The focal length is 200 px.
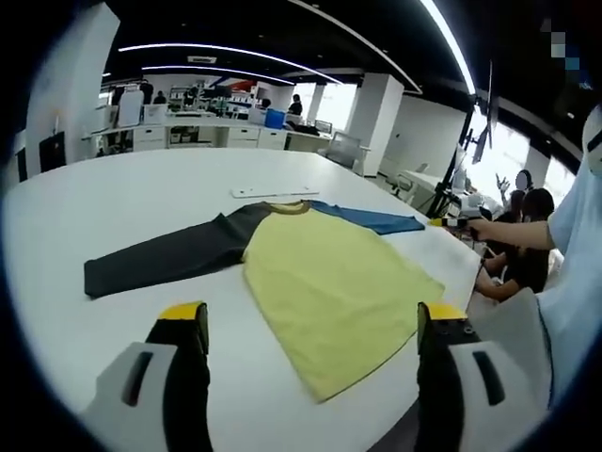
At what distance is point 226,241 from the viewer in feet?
1.116

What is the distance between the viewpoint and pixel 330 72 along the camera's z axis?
472.0 centimetres

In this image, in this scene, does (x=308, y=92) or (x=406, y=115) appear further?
(x=308, y=92)

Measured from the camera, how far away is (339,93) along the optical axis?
5.339m

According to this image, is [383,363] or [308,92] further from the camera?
[308,92]

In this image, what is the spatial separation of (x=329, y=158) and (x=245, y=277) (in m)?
2.905

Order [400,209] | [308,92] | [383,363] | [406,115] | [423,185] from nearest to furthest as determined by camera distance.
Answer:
[383,363] → [400,209] → [423,185] → [406,115] → [308,92]

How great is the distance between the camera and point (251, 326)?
21.9 cm

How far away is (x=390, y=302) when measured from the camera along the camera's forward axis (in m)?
0.308

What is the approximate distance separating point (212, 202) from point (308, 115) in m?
6.732

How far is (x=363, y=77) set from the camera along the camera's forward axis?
4259 millimetres

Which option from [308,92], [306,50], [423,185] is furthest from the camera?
[308,92]

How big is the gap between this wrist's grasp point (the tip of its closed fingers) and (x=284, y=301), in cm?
15.9

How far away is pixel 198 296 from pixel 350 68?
225.51 inches

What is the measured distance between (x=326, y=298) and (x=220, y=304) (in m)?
0.158

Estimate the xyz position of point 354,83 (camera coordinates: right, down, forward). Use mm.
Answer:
(1343, -4243, 4943)

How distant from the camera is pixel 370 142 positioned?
411.9 cm

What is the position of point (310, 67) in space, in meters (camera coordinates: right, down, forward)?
(0.010, -4.564, 4.601)

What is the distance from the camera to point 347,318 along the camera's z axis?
263 mm

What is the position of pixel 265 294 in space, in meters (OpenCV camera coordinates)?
(-0.065, 0.105, 0.268)

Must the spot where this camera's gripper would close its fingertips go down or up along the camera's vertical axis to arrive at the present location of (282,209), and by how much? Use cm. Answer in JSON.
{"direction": "up", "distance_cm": 8.0}

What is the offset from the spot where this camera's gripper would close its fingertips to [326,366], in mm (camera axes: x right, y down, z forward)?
(22, 124, 67)

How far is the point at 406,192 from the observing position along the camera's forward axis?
278.5 centimetres

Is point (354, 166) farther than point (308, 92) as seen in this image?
No

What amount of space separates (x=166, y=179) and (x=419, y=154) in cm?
529.0

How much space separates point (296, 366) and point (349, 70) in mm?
5884

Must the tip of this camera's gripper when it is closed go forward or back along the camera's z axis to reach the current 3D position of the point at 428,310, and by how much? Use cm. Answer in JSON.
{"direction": "back", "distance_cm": 3.4}
